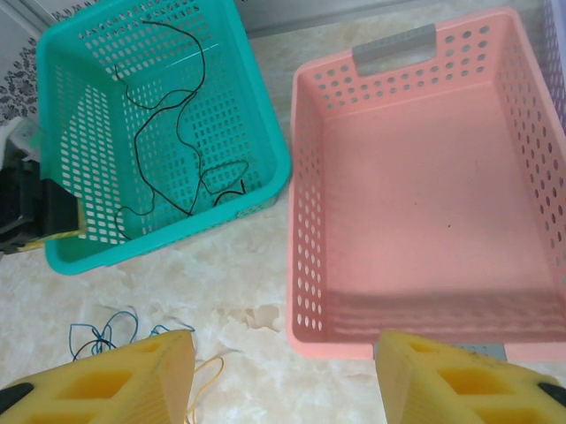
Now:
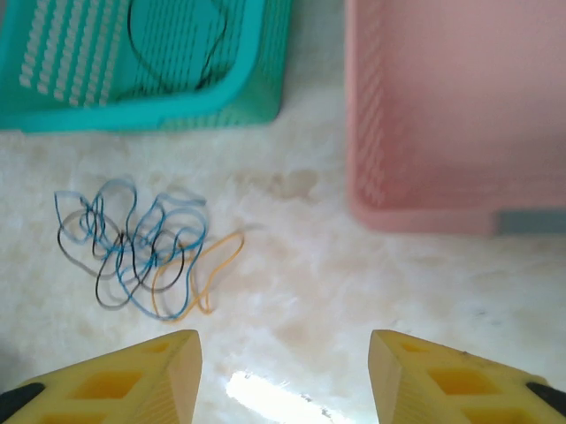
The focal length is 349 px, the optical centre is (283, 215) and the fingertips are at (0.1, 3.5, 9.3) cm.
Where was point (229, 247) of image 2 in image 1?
[212, 369]
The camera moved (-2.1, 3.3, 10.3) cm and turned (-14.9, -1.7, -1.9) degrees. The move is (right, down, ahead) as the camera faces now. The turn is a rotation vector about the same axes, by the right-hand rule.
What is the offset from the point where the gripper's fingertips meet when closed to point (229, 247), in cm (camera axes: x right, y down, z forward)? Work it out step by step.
Match in image 1: (212, 369)
Lens distortion: small, but the shift is too small to rely on once the turn is undone
Depth by eye ≈ 29.4 cm
Right of the camera = (x - centre x) * depth / focal length = (229 - 283) * 29.4 / 349 = -4.5 cm
Down from the camera = (y - centre y) * depth / focal length = (247 - 215) * 29.4 / 349 = 2.7 cm
Offset = (right, down, depth) - fingertips = (-4.5, 2.7, 29.4) - (0.1, 3.5, 9.3) = (-4.6, -0.8, 20.1) cm
Is that point where the fingertips would close? no
